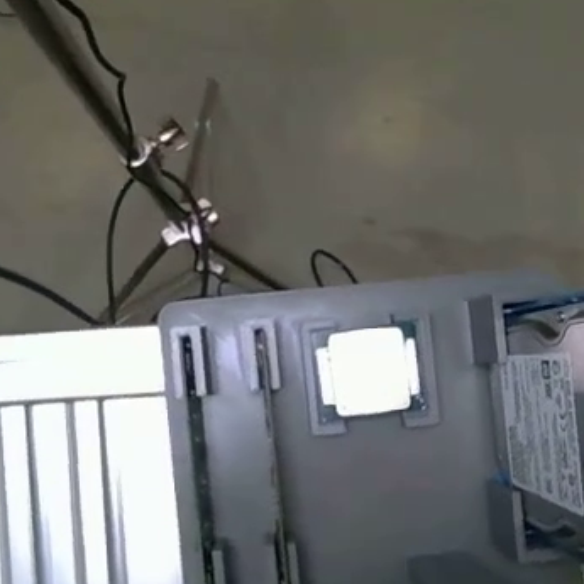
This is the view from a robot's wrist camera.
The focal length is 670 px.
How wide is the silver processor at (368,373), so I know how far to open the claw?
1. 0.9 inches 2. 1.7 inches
2
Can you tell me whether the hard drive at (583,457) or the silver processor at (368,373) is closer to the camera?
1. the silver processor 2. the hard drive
2
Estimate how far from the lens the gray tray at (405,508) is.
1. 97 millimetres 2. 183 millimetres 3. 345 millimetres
3
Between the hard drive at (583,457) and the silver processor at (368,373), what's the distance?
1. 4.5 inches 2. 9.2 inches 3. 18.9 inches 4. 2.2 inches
1
